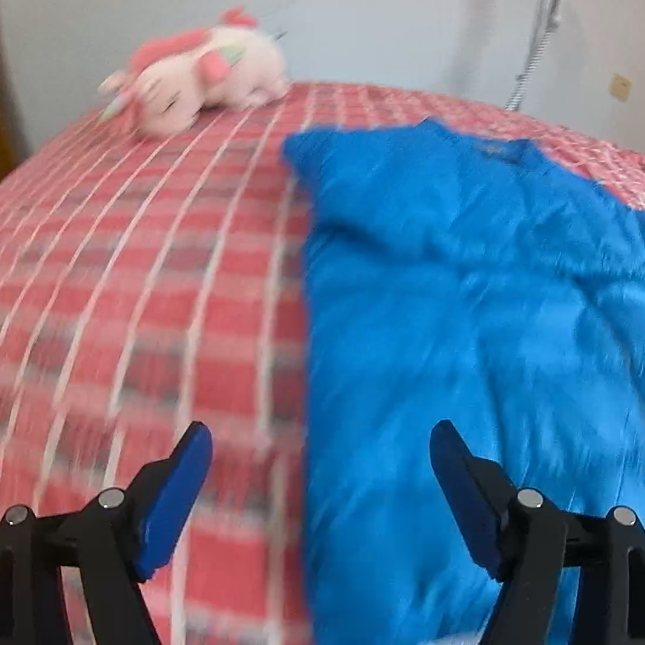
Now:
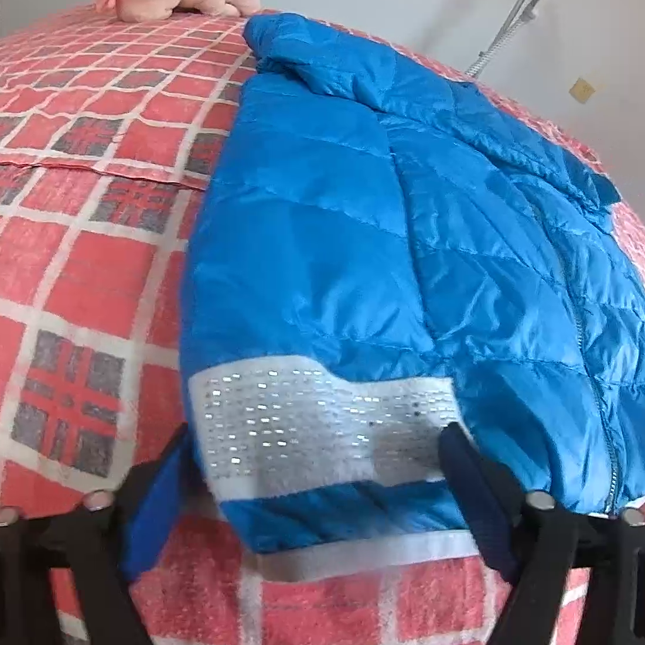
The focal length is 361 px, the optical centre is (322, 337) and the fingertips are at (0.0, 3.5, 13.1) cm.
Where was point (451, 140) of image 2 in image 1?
[536, 282]
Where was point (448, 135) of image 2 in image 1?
[530, 272]
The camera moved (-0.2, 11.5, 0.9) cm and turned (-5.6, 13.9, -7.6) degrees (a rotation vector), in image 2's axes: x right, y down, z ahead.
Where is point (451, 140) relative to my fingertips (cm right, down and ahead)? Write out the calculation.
Match in image 1: (536, 282)
Lens distortion: too large to triangulate
Estimated depth ≈ 25.4 cm
Right of the camera ≈ 10.8 cm
Down from the camera ≈ -16.5 cm
From the fingertips = (right, down, depth) - fingertips = (10.8, -16.5, 25.4) - (0.0, 3.5, 13.1) = (10.8, -20.0, 12.3) cm
Is that point where the fingertips would close? no
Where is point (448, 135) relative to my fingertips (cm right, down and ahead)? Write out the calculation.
Match in image 1: (530, 272)
Lens distortion: too large to triangulate
Estimated depth ≈ 25.8 cm
Right of the camera ≈ 10.7 cm
Down from the camera ≈ -17.2 cm
From the fingertips = (right, down, depth) - fingertips = (10.7, -17.2, 25.8) - (0.0, 3.5, 13.1) = (10.7, -20.7, 12.7) cm
Is that point where the fingertips would close? no
